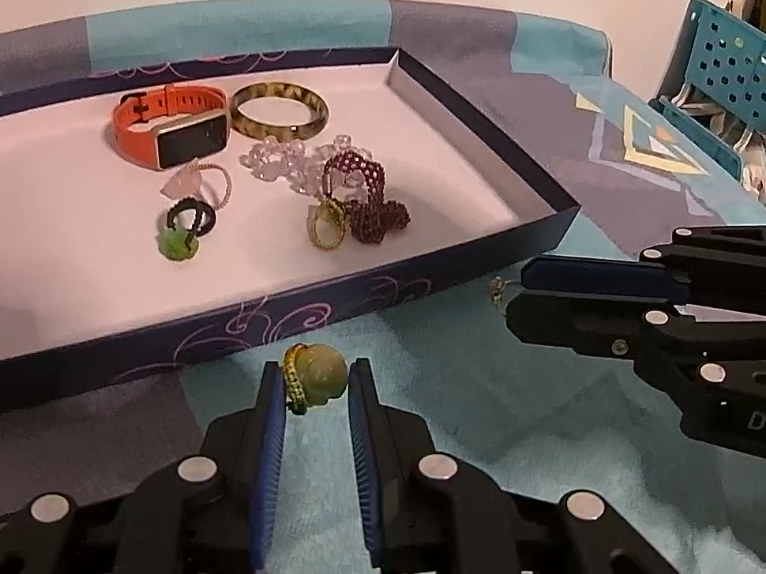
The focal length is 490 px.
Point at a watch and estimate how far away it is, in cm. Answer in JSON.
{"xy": [167, 126], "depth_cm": 23.0}
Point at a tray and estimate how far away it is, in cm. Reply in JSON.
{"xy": [88, 365], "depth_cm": 14.6}
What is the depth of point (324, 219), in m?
0.235
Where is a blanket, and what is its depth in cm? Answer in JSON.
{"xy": [86, 446], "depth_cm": 14.4}
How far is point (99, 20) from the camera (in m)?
0.295
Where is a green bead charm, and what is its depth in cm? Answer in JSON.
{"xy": [313, 375], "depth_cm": 12.2}
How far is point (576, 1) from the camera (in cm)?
48.7
